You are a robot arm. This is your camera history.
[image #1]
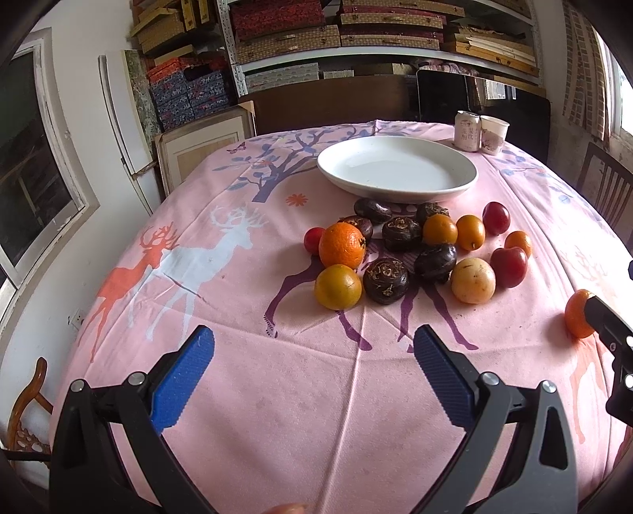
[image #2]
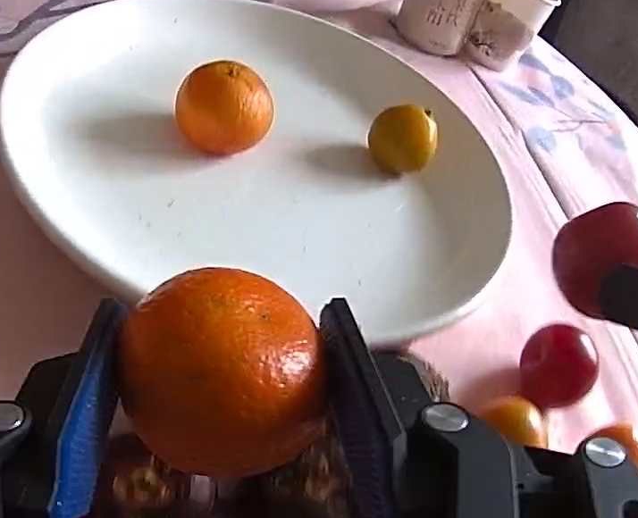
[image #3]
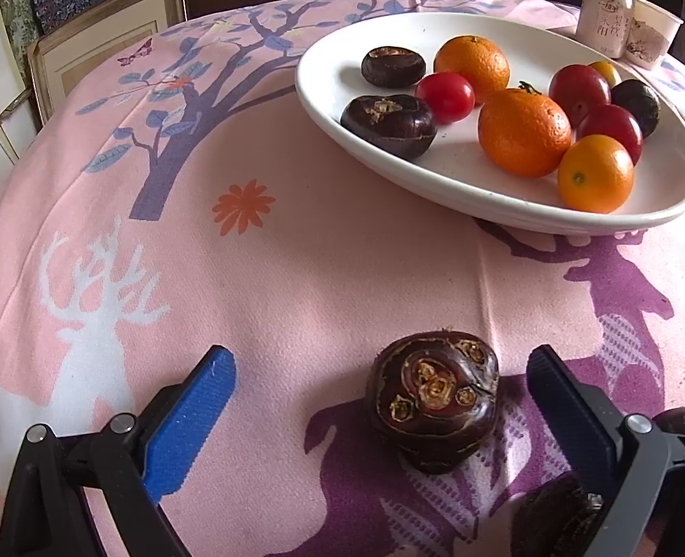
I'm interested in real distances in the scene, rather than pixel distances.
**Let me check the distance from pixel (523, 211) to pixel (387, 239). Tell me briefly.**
About 2.4 in.

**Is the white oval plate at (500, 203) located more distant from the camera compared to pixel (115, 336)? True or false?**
false

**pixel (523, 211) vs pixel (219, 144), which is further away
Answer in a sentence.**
Pixel (219, 144) is further.

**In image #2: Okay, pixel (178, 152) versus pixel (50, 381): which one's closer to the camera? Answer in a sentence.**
Pixel (50, 381) is closer to the camera.

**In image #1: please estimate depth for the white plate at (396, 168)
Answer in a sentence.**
It's 14.8 in away.

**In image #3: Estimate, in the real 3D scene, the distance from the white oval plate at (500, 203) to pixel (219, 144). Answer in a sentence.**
That's roughly 6.6 in.

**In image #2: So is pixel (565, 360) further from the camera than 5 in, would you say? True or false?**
true

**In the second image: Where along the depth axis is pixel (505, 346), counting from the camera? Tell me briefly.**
Approximately 10.0 in.

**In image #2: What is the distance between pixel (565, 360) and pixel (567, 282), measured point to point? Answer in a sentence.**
It's about 2.6 in.

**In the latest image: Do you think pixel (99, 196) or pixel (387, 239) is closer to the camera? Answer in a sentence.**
Pretty sure it's pixel (387, 239).

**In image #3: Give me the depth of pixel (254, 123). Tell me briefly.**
About 8.1 in.

